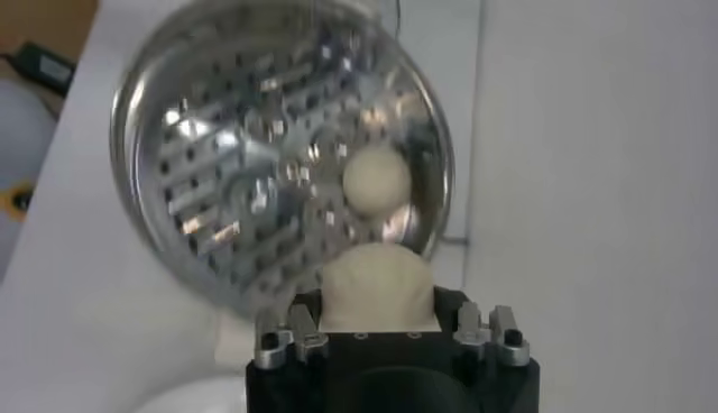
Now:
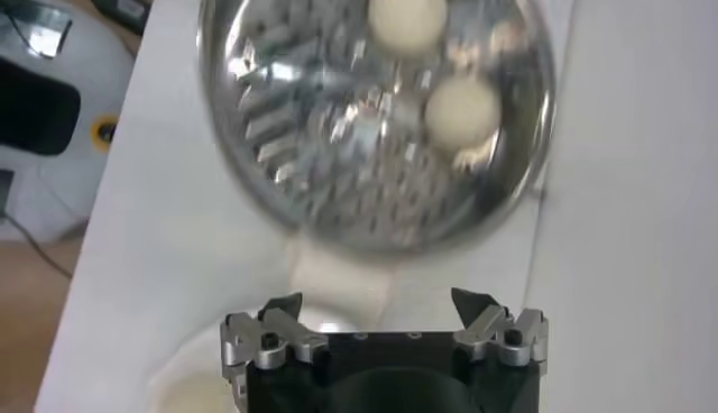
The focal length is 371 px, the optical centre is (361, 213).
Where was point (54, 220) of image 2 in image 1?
out of view
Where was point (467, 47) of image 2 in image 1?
[379, 117]
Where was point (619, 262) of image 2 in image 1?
[534, 301]
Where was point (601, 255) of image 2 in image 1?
[519, 296]
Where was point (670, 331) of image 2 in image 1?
[579, 363]
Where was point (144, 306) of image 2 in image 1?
[55, 396]
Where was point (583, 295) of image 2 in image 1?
hidden
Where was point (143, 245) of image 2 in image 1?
[56, 326]
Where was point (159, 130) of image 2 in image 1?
[79, 204]
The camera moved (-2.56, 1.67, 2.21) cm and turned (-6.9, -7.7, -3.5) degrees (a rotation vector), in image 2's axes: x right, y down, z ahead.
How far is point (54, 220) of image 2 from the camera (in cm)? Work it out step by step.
In image 1: out of view, so can't triangulate
Depth ≈ 86.5 cm
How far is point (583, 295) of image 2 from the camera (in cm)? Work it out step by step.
In image 1: hidden, so can't triangulate
Depth ≈ 48.2 cm
